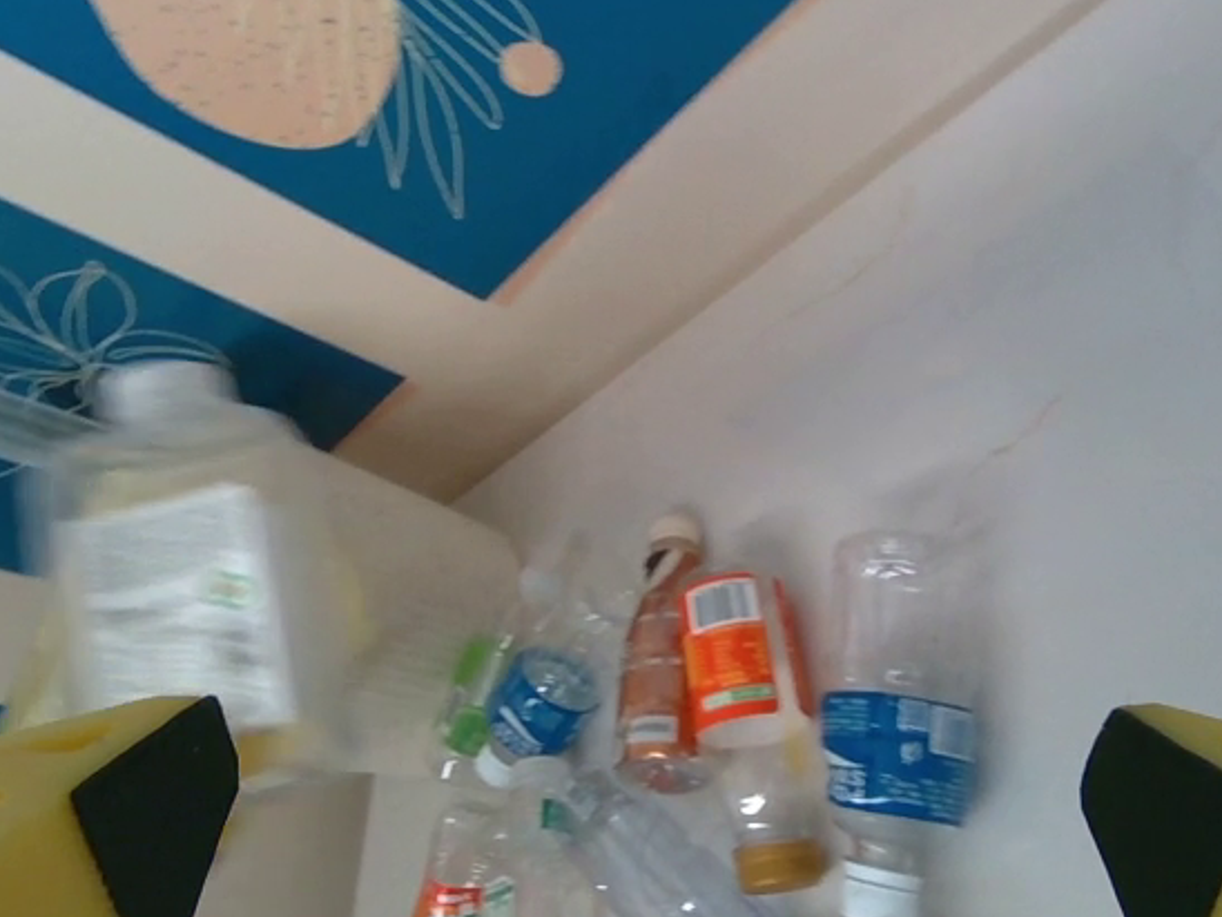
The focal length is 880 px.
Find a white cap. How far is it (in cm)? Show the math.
Location: (881, 900)
Opposite edges: (842, 890), (919, 905)
Span in pixels = √((919 − 842)² + (905 − 890)²) = 78 px
Actual span ≈ 3.0 cm
Distance from the camera = focal length × actual span / span in pixels = 880 × 3.0 / 78 = 33.8 cm
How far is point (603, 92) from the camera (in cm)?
53.0
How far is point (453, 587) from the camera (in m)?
0.677
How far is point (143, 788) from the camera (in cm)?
8.0
